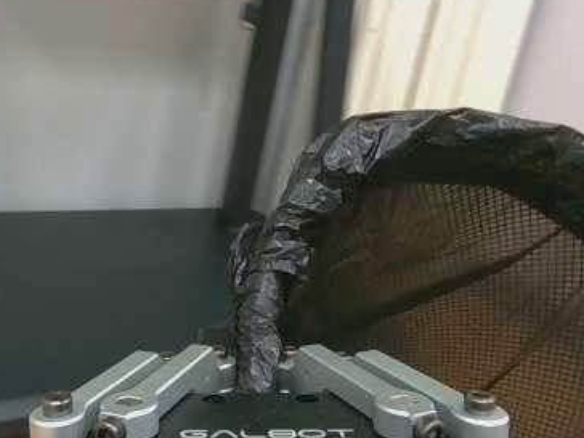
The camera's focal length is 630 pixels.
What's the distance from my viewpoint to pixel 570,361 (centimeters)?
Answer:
28.6 centimeters from the camera.
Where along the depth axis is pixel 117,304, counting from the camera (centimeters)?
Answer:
That's 72.6 centimeters.
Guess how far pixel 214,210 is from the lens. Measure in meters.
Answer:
The depth is 1.058 meters.
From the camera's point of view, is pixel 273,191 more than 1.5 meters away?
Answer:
no
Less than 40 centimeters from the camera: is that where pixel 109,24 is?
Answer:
no
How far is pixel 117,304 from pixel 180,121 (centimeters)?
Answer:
38.4 centimeters or so.
